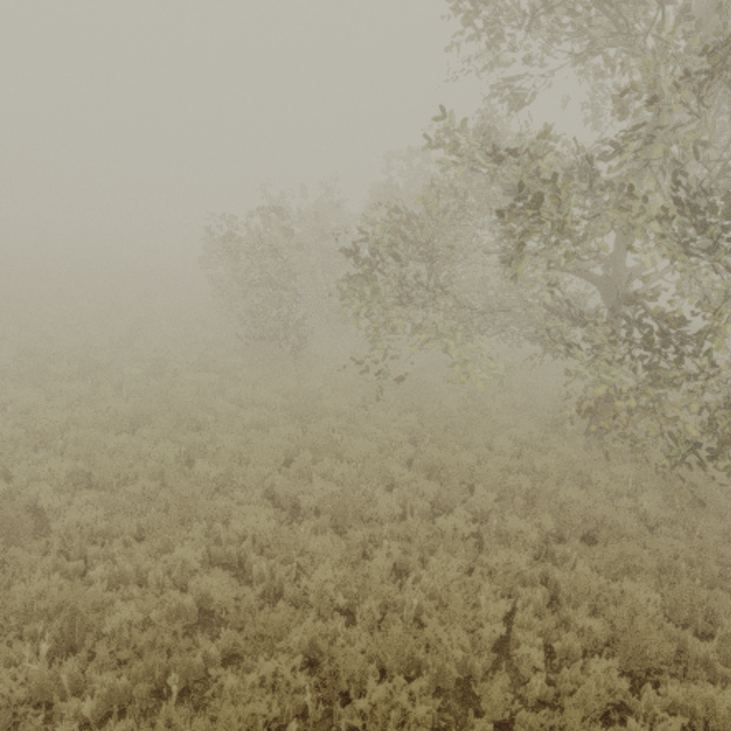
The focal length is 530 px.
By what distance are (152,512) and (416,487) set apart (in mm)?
4179

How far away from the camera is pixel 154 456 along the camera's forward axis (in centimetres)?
987

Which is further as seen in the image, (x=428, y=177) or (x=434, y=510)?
(x=428, y=177)

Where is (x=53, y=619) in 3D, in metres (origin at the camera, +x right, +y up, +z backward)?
(-3.27, -2.68, -5.82)

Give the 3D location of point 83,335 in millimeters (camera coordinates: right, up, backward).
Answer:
(-8158, 875, -15939)

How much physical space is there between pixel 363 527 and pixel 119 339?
1143 centimetres

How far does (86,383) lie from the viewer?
1311cm

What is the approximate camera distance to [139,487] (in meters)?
8.28

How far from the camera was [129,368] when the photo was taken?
44.3 ft

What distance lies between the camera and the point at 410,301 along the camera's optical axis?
1100 cm

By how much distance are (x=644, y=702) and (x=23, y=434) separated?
1022 centimetres

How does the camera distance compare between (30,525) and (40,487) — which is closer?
(30,525)

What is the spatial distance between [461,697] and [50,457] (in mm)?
7813

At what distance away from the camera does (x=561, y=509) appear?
9.57 meters

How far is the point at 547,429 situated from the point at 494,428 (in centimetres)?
142

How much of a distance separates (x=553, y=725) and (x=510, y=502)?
4.34 meters

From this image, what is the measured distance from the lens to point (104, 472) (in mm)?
8815

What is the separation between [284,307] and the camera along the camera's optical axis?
15880 mm

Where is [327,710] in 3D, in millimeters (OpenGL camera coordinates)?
(-365, -3482, -5399)

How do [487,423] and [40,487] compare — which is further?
[487,423]

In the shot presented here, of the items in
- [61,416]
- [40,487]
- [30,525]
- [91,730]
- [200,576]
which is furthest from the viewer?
[61,416]

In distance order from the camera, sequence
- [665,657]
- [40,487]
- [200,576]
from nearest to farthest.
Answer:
[665,657], [200,576], [40,487]

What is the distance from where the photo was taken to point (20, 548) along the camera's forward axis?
711 cm
